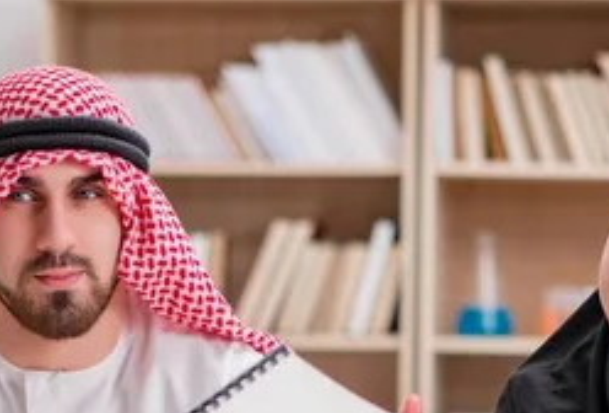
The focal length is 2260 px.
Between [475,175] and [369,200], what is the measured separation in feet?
1.22

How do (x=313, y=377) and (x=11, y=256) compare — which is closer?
(x=313, y=377)

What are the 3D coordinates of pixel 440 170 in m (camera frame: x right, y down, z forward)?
(0.35, -0.09, 5.77)

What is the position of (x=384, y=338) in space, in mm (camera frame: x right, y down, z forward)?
(203, 335, 5765)

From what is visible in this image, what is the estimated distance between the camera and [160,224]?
9.89ft

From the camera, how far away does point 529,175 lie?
572 centimetres

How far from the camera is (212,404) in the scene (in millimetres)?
2315

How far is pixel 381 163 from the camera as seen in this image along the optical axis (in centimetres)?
577

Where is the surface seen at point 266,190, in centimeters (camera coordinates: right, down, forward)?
(-10, -4, 608)

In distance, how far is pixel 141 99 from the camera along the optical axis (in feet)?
19.2

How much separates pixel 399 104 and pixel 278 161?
40cm

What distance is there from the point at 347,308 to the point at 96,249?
2.86 meters

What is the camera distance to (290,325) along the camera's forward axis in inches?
230

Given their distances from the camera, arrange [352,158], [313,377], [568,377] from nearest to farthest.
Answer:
1. [313,377]
2. [568,377]
3. [352,158]

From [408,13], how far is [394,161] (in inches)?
14.8

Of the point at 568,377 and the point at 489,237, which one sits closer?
the point at 568,377

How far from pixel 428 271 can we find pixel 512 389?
2868mm

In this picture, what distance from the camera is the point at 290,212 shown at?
609cm

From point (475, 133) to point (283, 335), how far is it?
0.71 m

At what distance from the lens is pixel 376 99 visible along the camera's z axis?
231 inches

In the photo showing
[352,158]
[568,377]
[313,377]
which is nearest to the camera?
[313,377]

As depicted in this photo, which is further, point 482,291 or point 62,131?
point 482,291

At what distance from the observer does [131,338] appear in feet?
10.2
